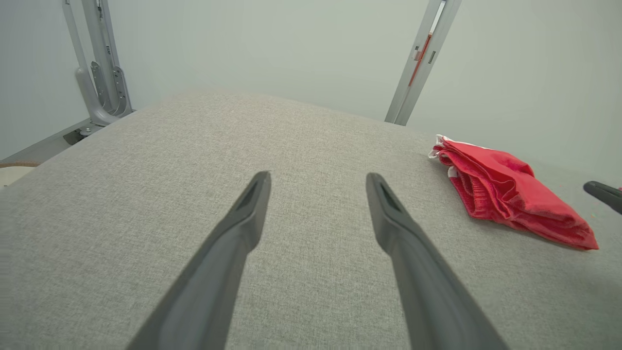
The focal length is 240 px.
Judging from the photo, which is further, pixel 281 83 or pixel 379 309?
pixel 281 83

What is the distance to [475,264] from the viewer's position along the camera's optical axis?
230 mm

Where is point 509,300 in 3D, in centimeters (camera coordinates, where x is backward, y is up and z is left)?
(-20.7, -12.2, -18.1)

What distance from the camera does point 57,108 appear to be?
69.0 centimetres

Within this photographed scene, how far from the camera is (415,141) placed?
42.7cm

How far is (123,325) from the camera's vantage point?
0.510ft

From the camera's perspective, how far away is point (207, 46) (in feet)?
2.51

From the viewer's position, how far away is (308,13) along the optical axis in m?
0.68

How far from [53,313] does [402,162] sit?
0.39 m

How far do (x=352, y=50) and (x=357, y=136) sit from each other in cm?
43.7

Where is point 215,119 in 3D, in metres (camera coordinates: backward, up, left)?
(-0.369, 0.075, 0.150)

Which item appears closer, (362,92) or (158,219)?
(158,219)

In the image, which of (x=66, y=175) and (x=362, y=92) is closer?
(x=66, y=175)

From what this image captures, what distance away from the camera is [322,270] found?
0.667 feet

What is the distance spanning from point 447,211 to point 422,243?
24.9cm

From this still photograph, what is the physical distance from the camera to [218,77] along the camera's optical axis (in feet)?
2.67

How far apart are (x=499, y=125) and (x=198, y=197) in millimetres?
921

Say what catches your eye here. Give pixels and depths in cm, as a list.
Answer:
- garment (505,189): 25.9 cm
